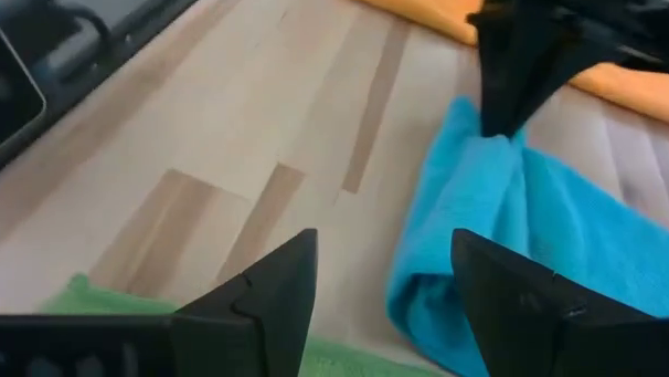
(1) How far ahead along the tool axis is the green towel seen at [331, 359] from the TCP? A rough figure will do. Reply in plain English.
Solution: The green towel seen at [331, 359]: 1 cm.
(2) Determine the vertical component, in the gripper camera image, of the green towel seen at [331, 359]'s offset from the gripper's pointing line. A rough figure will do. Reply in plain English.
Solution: Moving 6 cm down aligns it.
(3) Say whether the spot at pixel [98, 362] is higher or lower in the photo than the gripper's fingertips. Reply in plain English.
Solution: The spot at pixel [98, 362] is lower in the photo.
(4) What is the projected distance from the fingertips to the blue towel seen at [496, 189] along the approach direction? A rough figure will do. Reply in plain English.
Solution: About 7 cm along the axis.
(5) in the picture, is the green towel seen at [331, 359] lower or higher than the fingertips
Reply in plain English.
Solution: The green towel seen at [331, 359] is lower in the picture.
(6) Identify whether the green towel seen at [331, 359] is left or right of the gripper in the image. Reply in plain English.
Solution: The green towel seen at [331, 359]? left.
